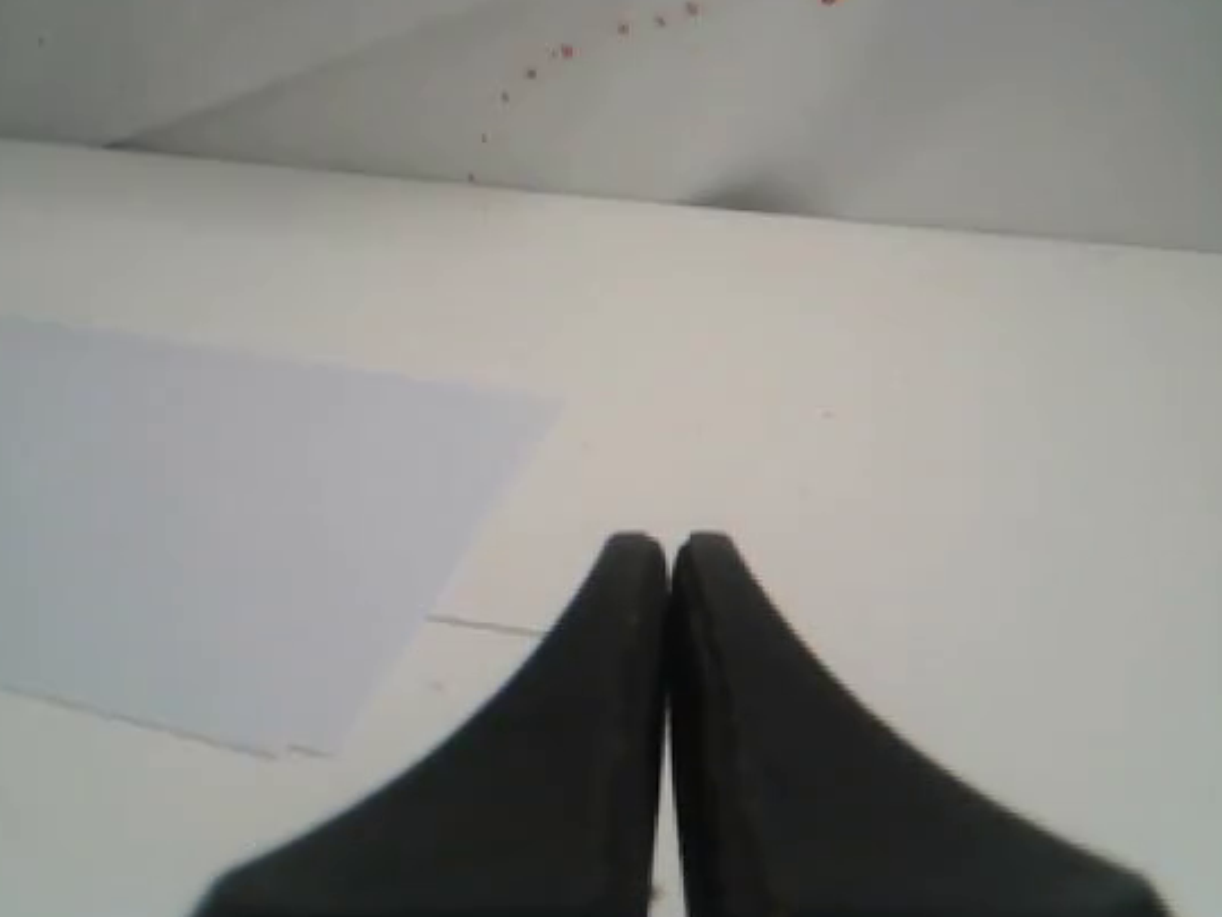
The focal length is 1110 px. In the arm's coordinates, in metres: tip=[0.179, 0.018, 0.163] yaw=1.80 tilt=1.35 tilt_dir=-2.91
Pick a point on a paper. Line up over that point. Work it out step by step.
Paper: pixel (198, 542)
Spot straight below the gripper: below the image
Gap right in the image ≈ -0.167 m
Gap up in the image ≈ 0.237 m
Image right, in the arm's axes = (cos(yaw), sin(yaw)) = (cos(1.80), sin(1.80)) = (-0.227, 0.974)
Image up, in the arm's axes = (-sin(yaw), cos(yaw)) = (-0.974, -0.227)
Move = gap right × image right + gap up × image up = -0.167 × (-0.227, 0.974) + 0.237 × (-0.974, -0.227) = (-0.193, -0.216) m
Target = tip + move = (0.179, 0.018) + (-0.193, -0.216) = (-0.014, -0.198) m
Length of the move = √((-0.193)² + (-0.216)²) = 0.290 m
Already lined up (within 0.02 m)? 0.290 ≥ 0.02, so no
